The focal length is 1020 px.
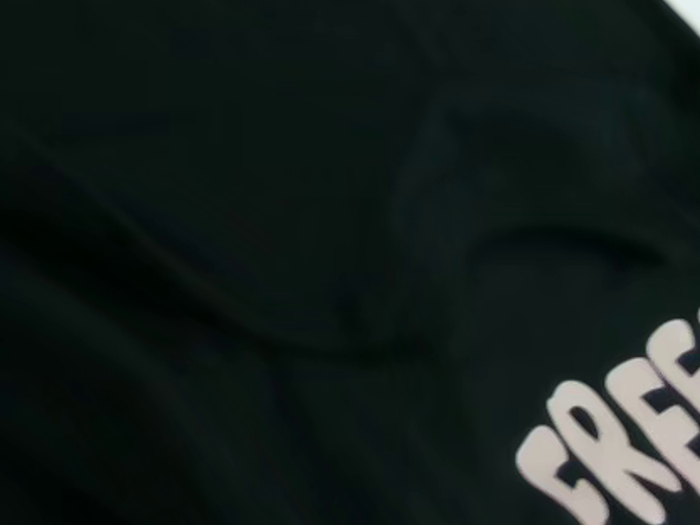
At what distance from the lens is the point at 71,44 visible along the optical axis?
11.46 inches

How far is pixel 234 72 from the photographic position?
32.7 centimetres

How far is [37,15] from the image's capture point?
0.946ft

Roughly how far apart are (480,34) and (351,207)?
0.469ft

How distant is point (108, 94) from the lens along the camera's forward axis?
0.955 feet

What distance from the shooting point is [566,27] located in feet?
1.594

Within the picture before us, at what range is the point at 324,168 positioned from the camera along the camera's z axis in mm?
331

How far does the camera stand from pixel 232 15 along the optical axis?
340 mm

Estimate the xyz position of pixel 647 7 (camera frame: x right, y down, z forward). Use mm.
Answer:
(153, -133, 548)

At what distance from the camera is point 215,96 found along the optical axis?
31.8 centimetres

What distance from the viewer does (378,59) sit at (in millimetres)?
380

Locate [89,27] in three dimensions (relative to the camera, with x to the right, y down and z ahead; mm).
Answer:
(-77, -70, 299)

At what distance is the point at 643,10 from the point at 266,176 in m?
0.307

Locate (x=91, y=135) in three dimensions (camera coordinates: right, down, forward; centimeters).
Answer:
(-7.2, -3.6, 28.0)

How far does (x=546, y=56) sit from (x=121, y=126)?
0.234m
